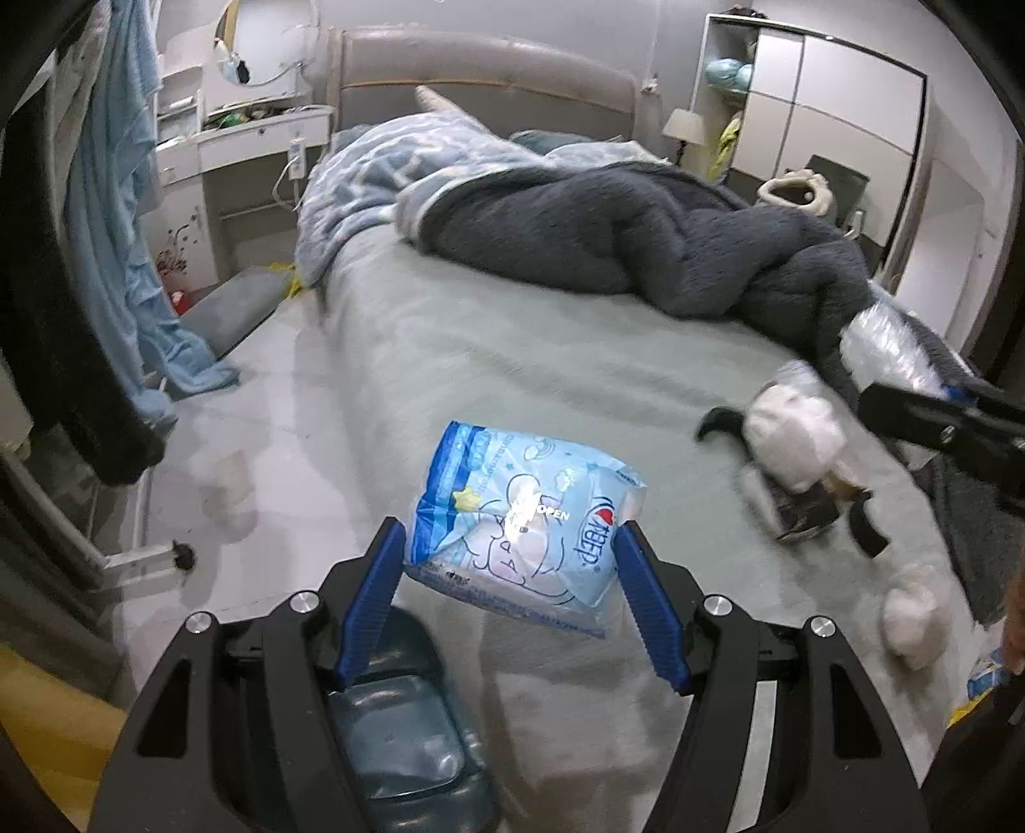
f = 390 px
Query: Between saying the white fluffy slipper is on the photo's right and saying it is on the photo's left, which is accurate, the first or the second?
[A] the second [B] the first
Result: [B] the first
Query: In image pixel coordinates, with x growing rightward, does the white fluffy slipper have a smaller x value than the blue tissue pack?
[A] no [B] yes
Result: [A] no
